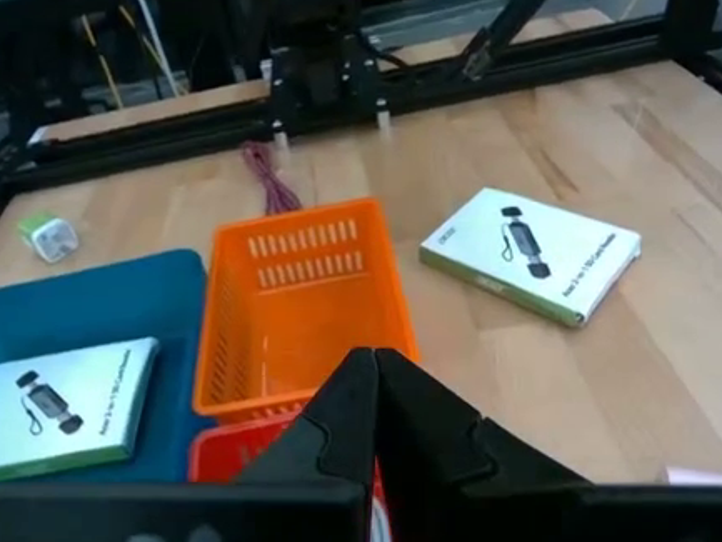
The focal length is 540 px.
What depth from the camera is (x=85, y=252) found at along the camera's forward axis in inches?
18.22

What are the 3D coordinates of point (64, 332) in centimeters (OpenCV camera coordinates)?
(-20.1, 4.2, 35.1)

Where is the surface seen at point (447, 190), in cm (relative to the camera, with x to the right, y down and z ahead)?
(7.0, -6.6, 45.2)

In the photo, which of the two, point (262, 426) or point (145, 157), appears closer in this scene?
point (262, 426)

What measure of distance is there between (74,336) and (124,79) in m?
2.337

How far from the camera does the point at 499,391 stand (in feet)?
0.994

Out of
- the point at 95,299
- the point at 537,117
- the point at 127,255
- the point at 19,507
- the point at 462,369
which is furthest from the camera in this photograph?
the point at 537,117

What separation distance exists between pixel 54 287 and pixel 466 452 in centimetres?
34.0

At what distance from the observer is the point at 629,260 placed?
0.355 metres

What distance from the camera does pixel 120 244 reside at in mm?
466

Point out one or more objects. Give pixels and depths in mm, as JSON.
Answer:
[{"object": "orange bin", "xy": [295, 301], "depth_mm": 379}]

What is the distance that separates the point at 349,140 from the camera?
542 mm

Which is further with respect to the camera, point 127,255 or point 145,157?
point 145,157

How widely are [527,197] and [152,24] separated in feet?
2.055

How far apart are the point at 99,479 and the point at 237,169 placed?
1.070 feet

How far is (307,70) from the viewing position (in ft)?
1.741

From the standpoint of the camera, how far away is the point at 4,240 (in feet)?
1.624

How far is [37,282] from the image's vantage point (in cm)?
33.0
